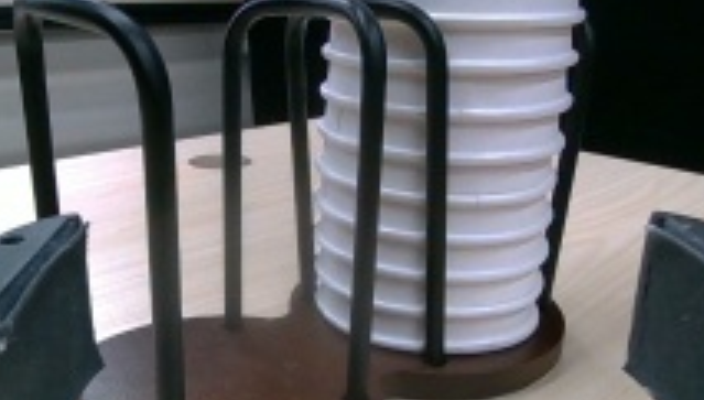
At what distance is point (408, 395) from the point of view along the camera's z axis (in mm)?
240

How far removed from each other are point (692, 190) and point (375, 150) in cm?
37.0

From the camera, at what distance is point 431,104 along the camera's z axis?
0.216 m

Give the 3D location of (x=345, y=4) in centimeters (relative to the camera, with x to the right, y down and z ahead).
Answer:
(-0.2, -5.3, 19.8)

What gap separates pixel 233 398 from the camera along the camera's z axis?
215 millimetres

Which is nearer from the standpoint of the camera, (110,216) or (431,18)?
(431,18)

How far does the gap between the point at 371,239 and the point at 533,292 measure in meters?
0.083

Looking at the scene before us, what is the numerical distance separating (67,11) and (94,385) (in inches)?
4.80

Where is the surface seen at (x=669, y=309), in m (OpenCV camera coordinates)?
(0.040, 0.014, 0.094)

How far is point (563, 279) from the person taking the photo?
346 mm

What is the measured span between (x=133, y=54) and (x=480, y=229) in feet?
0.445

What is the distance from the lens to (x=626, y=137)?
85.6 centimetres

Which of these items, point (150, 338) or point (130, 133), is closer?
point (150, 338)

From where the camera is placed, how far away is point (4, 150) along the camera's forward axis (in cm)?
144.4

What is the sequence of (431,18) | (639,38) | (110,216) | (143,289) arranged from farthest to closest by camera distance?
(639,38), (110,216), (143,289), (431,18)

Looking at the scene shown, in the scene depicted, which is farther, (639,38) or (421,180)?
(639,38)

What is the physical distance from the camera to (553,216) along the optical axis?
274 mm

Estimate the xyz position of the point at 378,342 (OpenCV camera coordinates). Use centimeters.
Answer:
(0.9, 5.0, 25.0)

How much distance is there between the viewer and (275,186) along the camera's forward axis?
481mm

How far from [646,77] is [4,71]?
1.193m

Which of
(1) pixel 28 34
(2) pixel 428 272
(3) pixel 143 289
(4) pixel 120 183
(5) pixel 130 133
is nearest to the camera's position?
(1) pixel 28 34

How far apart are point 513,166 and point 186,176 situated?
12.44 inches

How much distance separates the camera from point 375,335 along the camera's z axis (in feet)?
0.821
